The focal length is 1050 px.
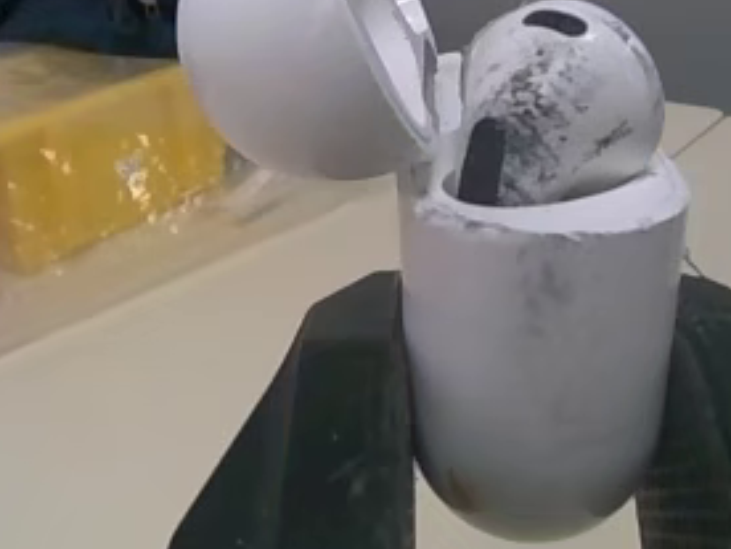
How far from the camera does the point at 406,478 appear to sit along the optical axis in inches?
2.62

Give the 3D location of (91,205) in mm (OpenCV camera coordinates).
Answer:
(-129, -33, 504)

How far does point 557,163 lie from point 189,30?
27mm

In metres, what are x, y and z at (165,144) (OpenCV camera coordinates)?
(-0.101, -0.067, 0.541)

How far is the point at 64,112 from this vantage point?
1.695 feet

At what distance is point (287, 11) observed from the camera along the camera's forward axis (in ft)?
0.221

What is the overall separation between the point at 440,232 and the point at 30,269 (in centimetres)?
45.2

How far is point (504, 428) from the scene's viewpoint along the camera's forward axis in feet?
0.239

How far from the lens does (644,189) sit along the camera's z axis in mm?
71

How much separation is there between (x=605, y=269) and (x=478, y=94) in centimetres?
1.5

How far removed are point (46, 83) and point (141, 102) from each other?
2.28 inches

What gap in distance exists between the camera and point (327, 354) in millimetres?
75

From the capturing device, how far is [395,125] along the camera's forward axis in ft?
0.228

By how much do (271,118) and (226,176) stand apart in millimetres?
497

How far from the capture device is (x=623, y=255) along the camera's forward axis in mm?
68

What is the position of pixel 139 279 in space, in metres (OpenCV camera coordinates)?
(-0.105, 0.002, 0.500)

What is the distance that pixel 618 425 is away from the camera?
73 millimetres
